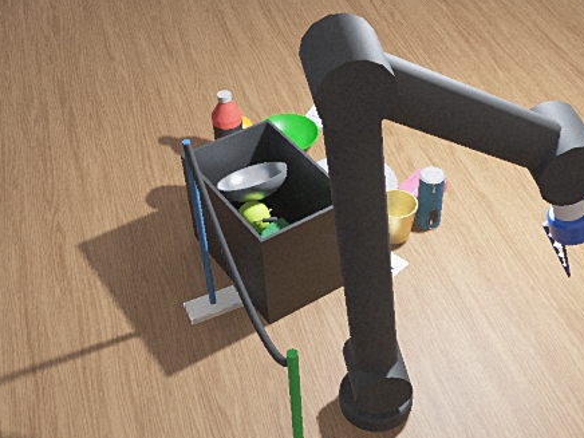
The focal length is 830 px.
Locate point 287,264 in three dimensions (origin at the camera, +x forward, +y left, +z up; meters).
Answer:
(1.507, 0.008, -0.083)

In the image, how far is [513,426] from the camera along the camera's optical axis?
138.6 centimetres

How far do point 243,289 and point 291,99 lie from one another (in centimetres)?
91.4

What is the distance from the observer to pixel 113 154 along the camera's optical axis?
1.993 m

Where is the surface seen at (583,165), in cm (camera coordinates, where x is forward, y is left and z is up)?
(108.8, -38.7, 7.1)

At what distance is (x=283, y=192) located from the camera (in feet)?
5.803

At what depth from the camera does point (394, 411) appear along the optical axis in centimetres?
138.0

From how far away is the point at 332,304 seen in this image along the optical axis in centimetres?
161.0

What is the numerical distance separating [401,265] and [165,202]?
0.548 m

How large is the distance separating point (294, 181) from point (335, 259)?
20.9 cm

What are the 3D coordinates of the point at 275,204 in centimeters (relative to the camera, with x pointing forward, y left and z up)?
(183.2, 3.7, 3.2)

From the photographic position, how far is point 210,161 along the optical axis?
1.668 m

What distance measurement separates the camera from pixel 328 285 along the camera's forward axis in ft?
5.304

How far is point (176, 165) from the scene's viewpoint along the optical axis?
1953 mm

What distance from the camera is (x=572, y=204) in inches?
45.30

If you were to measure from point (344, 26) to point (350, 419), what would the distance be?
71.5 centimetres
